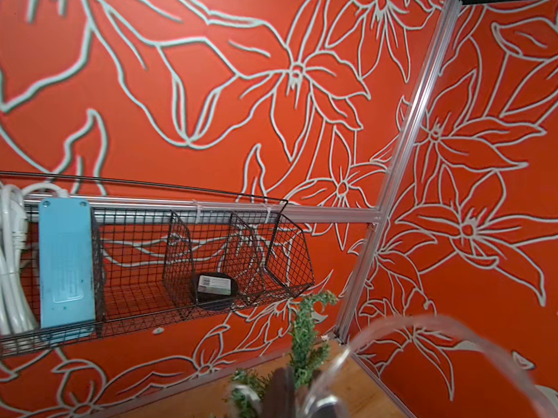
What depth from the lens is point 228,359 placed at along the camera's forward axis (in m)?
0.75

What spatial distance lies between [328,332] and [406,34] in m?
0.83

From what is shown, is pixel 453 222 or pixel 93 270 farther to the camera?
pixel 453 222

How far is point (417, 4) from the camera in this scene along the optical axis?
0.67 m

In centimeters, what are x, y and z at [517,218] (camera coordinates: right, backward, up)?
(51.7, -60.2, -1.9)

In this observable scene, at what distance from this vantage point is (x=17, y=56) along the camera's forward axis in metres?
0.37

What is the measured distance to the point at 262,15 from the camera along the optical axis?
1.633 ft

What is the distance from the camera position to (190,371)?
0.70 metres

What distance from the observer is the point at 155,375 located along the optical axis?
649 mm

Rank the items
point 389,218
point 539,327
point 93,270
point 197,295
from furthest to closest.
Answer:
point 389,218 → point 539,327 → point 197,295 → point 93,270

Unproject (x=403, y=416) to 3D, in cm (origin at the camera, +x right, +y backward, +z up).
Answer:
(31.1, -70.3, -48.4)

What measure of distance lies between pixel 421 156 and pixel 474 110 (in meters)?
0.16

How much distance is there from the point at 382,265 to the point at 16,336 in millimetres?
802

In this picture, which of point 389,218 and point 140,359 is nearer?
point 140,359

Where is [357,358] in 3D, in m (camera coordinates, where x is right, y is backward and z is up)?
(0.236, -0.858, -0.417)

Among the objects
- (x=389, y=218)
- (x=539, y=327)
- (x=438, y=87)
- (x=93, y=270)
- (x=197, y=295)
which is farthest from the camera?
(x=389, y=218)

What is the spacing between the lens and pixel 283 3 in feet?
1.67

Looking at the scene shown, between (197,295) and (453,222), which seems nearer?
(197,295)

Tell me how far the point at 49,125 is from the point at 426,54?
31.57 inches

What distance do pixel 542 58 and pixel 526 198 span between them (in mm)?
272

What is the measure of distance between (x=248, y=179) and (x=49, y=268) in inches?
13.14

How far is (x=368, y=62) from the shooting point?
2.151ft

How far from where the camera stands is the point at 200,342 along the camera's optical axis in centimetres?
68.5
